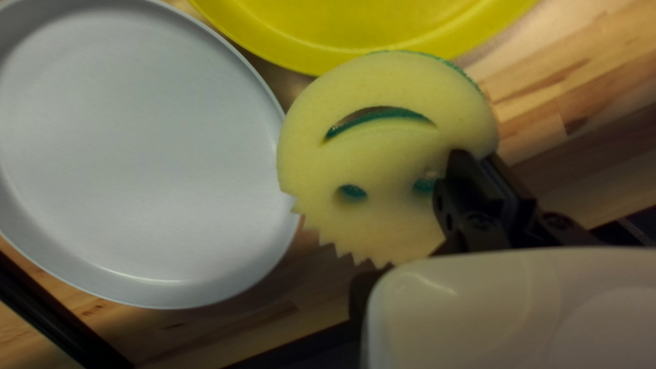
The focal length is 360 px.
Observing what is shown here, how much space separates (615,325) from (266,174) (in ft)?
0.763

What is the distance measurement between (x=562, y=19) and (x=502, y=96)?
0.053m

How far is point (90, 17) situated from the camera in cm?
22.7

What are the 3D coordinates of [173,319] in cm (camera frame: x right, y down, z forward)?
(-14.8, 13.5, 35.5)

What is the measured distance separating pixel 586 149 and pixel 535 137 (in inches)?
1.49

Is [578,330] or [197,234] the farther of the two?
[197,234]

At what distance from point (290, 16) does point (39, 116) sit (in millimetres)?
196

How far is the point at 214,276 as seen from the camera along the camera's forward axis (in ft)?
1.038

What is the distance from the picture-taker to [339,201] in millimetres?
168

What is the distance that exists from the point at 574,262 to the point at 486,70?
7.42 inches

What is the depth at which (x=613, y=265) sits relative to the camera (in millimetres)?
74

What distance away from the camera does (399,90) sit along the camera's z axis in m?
0.135

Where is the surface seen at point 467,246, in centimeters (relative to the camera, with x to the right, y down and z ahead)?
(4.0, 1.8, 10.2)

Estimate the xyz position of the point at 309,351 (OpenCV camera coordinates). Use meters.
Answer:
(-0.014, 0.164, 0.351)

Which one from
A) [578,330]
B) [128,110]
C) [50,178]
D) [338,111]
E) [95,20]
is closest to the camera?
[578,330]

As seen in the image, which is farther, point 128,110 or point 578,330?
point 128,110

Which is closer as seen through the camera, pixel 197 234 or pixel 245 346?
pixel 197 234

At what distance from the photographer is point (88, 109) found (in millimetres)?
257

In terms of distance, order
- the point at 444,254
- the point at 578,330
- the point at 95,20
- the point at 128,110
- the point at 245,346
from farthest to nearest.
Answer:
1. the point at 245,346
2. the point at 128,110
3. the point at 95,20
4. the point at 444,254
5. the point at 578,330

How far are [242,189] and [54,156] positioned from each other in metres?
0.144

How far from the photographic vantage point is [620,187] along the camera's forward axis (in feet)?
0.866

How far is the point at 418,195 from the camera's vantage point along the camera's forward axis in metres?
0.162

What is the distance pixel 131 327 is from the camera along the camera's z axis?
363 millimetres
